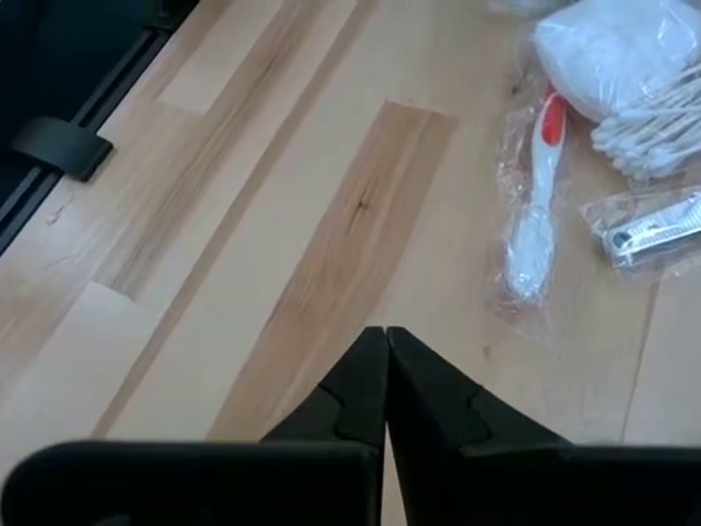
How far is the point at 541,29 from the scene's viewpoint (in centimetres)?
20.7

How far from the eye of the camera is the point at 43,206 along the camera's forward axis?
0.233 m

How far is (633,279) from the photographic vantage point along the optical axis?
0.584 ft

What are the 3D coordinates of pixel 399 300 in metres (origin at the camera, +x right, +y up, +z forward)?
(0.019, -0.015, 0.187)

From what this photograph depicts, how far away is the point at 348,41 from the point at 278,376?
0.179 m

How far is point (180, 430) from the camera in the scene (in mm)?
177

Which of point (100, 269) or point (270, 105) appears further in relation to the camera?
point (270, 105)

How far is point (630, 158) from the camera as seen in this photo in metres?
0.191

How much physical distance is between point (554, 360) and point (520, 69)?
0.141 m

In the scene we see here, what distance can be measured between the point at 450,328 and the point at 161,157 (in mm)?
164

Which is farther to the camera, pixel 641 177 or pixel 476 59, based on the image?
pixel 476 59

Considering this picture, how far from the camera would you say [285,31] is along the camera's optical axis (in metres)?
0.264

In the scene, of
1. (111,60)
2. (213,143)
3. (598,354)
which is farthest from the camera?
(111,60)

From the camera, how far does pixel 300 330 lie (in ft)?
0.615

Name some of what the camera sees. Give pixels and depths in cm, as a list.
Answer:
- red-and-white toothbrush (533, 206): 18.1 cm

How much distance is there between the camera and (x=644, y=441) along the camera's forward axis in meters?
0.155

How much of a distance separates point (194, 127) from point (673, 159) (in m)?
0.215

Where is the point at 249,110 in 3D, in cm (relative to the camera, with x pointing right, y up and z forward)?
(-5.2, 7.8, 24.2)
